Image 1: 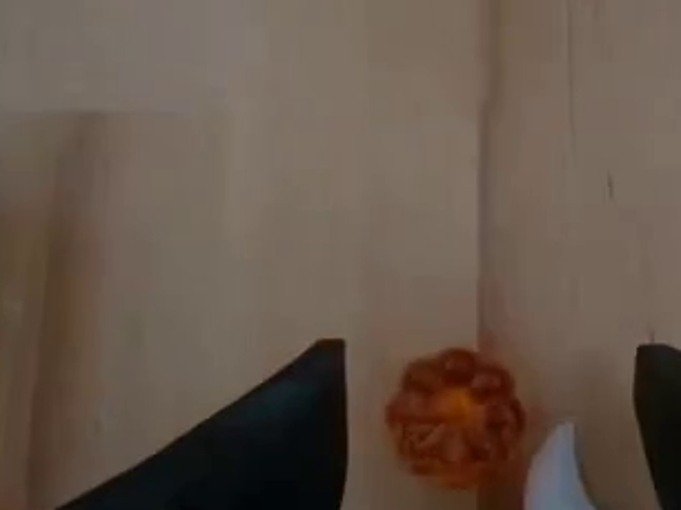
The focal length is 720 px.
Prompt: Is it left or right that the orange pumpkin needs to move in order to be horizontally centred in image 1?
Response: left

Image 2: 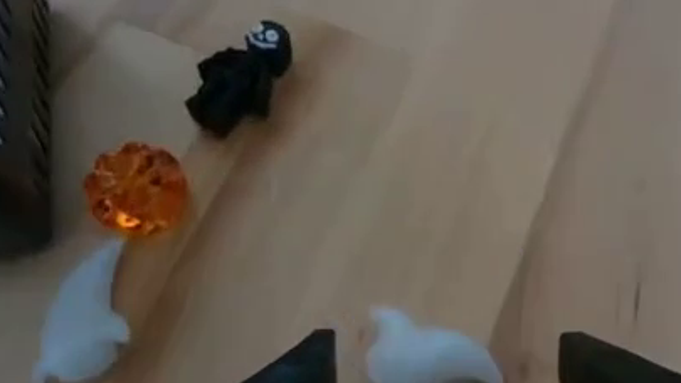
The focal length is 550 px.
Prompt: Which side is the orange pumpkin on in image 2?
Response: left

